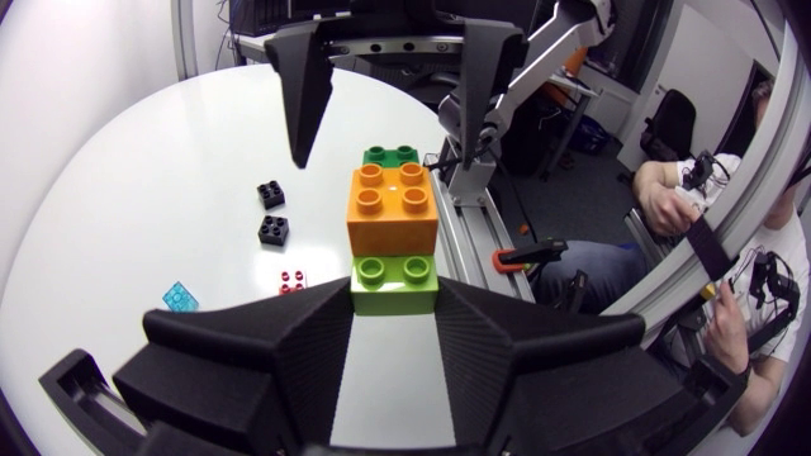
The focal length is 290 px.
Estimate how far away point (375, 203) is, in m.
0.104
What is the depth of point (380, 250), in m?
0.113
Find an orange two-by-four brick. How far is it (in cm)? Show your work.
Location: (393, 222)
Opposite edges: (347, 209), (436, 209)
Size in pixels = 436 - 347 = 89 px
Real size ≈ 3.3 cm
Distance = focal length · real size / size in pixels = 290 · 3.3 / 89 = 10.8 cm
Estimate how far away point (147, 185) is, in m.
0.364
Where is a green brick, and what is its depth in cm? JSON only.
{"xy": [395, 285], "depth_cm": 10.5}
